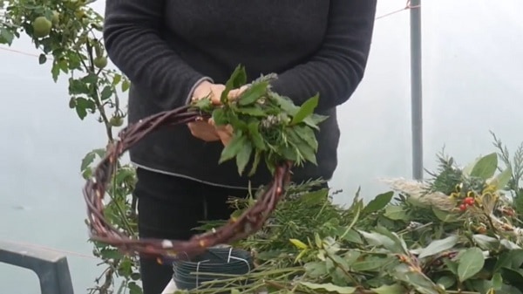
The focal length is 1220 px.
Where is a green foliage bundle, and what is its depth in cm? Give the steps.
Location: (265, 125)
Edges: (193, 102), (317, 147)
Size in pixels = sqrt((317 - 193)**2 + (147 - 102)**2) = 132 px
Actual size ~ 17.9 cm
Depth = focal length * actual size / size in pixels = 1220 * 17.9 / 132 = 165.4 cm
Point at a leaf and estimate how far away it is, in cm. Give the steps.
Location: (439, 246)
Edges: (417, 257), (458, 237)
Size in pixels = sqrt((458 - 417)**2 + (257 - 237)**2) = 46 px
Actual size ~ 6.2 cm
Depth = focal length * actual size / size in pixels = 1220 * 6.2 / 46 = 164.4 cm
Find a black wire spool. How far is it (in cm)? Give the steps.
Location: (212, 268)
Edges: (173, 276), (252, 259)
Size in pixels = sqrt((252 - 173)**2 + (276 - 259)**2) = 81 px
Actual size ~ 12.9 cm
Depth = focal length * actual size / size in pixels = 1220 * 12.9 / 81 = 194.3 cm
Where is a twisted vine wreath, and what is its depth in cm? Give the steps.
Location: (247, 144)
Edges: (90, 233), (316, 104)
Size in pixels = sqrt((316 - 90)**2 + (233 - 104)**2) = 260 px
Actual size ~ 35.3 cm
Depth = focal length * actual size / size in pixels = 1220 * 35.3 / 260 = 165.6 cm
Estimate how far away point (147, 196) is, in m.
2.389
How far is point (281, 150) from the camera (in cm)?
164.4
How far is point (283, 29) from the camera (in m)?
2.272
